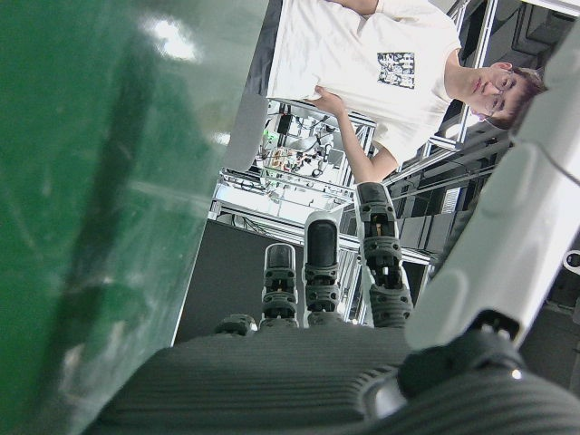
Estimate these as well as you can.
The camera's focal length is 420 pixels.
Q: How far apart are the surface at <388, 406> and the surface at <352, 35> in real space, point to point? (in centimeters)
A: 133.6
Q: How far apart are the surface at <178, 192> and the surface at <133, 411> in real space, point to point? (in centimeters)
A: 9.8
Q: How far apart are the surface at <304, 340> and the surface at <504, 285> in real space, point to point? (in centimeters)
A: 5.3
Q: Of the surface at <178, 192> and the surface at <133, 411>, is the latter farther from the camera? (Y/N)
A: N
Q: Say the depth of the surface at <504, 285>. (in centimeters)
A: 9.1
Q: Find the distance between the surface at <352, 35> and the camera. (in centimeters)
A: 126.6
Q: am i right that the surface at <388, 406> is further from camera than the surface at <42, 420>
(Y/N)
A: N
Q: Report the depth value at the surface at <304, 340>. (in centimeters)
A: 11.7
